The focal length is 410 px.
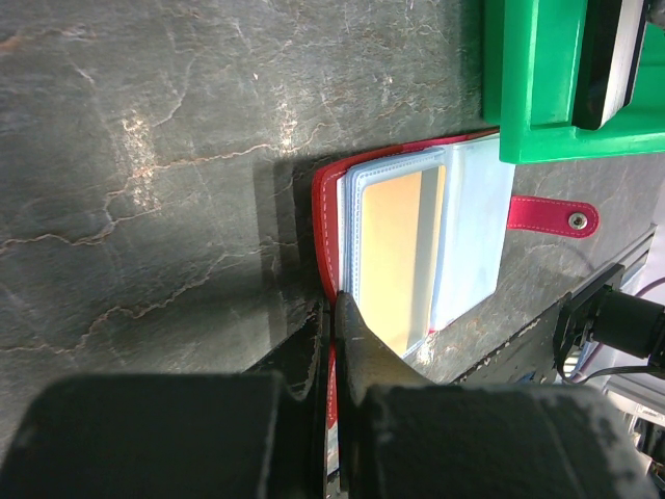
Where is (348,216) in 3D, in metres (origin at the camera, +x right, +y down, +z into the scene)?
(0.003, -0.011, 0.136)

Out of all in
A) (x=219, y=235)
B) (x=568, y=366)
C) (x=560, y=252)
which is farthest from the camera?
(x=568, y=366)

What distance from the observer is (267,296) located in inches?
5.56

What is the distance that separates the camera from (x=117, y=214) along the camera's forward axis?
0.331 ft

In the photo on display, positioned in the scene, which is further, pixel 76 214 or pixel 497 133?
pixel 497 133

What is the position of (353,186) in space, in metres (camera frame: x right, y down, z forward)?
(0.005, -0.021, 0.132)

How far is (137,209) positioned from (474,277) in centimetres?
17.4

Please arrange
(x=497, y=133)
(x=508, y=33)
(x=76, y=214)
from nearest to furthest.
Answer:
(x=76, y=214)
(x=508, y=33)
(x=497, y=133)

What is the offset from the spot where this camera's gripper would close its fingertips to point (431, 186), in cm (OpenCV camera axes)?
(4.0, -4.6, 1.8)

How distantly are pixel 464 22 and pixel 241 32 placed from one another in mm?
110

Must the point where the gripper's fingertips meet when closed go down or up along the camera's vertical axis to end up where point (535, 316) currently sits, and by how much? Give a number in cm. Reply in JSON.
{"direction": "down", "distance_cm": 3.9}

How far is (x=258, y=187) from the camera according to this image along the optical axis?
4.98 inches

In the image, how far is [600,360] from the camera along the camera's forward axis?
525mm

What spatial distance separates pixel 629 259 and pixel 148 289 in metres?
0.668

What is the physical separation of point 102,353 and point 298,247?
6.8 cm

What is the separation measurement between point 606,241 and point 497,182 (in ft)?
1.107

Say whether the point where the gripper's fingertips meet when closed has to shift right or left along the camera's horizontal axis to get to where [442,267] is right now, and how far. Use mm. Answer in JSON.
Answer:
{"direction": "right", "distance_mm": 50}

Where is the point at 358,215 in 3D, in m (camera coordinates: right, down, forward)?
(0.007, -0.012, 0.137)

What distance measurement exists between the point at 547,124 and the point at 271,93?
118 mm

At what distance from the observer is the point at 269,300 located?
0.468 feet

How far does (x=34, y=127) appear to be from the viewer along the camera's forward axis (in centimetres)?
8.5

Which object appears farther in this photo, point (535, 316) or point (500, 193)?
point (535, 316)

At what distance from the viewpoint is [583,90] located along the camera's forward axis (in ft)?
0.532

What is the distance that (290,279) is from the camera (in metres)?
0.146

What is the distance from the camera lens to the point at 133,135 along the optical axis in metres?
0.098

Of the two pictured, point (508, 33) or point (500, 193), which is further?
point (500, 193)

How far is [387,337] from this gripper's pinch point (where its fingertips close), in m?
0.038
